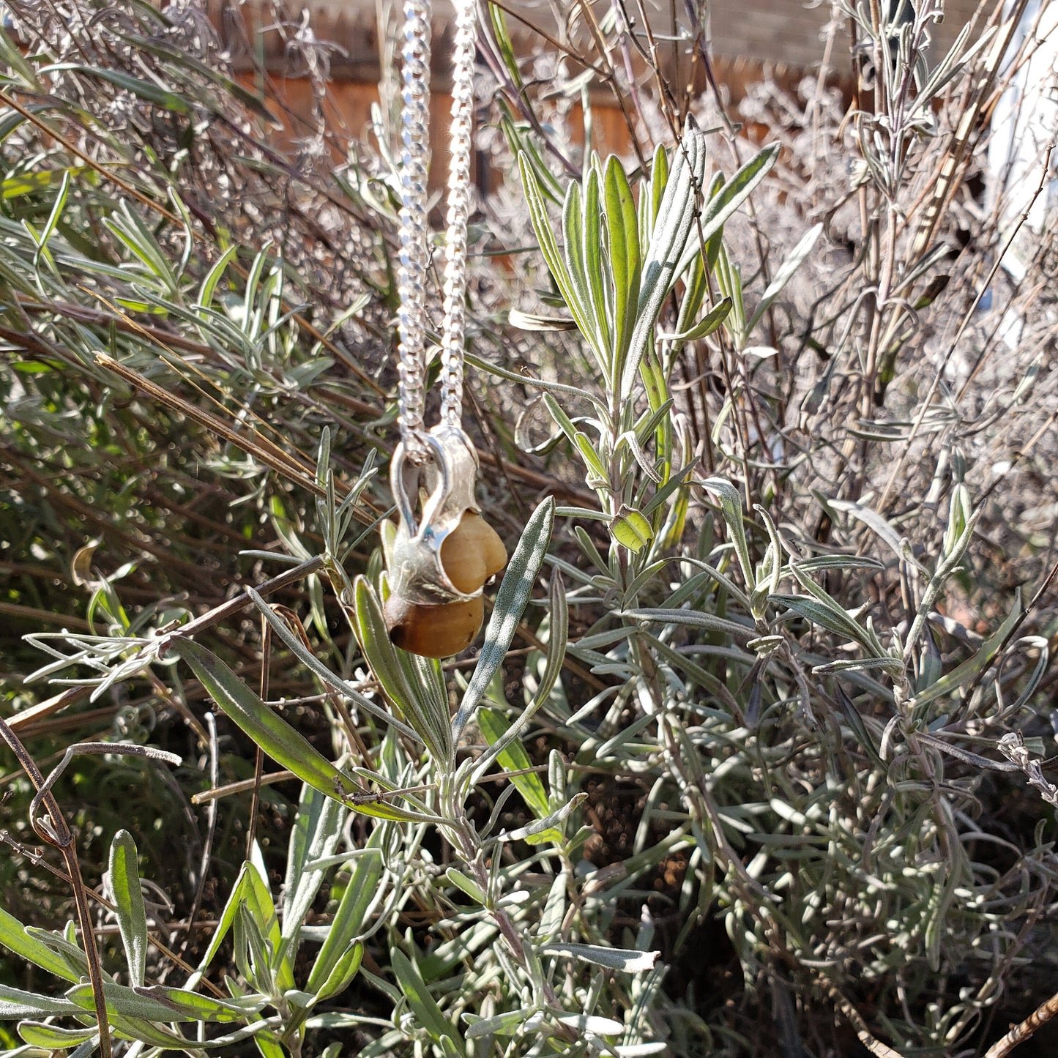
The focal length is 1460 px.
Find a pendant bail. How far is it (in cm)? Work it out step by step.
Position in the image: (435, 515)
Opposite edges: (416, 602), (444, 422)
Size in pixels = sqrt((444 - 416)^2 + (602 - 422)^2) = 182 px
Physical size: about 2.2 cm
Depth = focal length * physical size / size in pixels = 1460 * 2.2 / 182 = 17.6 cm
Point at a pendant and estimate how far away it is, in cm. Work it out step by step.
Position in the image: (437, 546)
Opposite edges: (435, 656), (439, 423)
Size in pixels = sqrt((439 - 435)^2 + (656 - 423)^2) = 233 px
Physical size: about 2.9 cm
Depth = focal length * physical size / size in pixels = 1460 * 2.9 / 233 = 18.2 cm
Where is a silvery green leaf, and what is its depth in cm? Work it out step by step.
Position in the image: (665, 247)
Opposite edges: (622, 400), (696, 125)
Size in pixels = sqrt((696 - 622)^2 + (400 - 125)^2) = 285 px
Physical size: about 4.3 cm
Depth = focal length * physical size / size in pixels = 1460 * 4.3 / 285 = 22.0 cm
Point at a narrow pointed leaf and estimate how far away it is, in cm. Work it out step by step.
Position in the image: (509, 608)
Opposite edges: (454, 743), (551, 499)
Size in pixels = sqrt((551 - 454)^2 + (743 - 499)^2) = 263 px
Physical size: about 3.8 cm
Depth = focal length * physical size / size in pixels = 1460 * 3.8 / 263 = 21.1 cm
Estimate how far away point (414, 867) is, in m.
0.27
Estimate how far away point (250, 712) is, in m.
0.20
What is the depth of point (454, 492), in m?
0.18
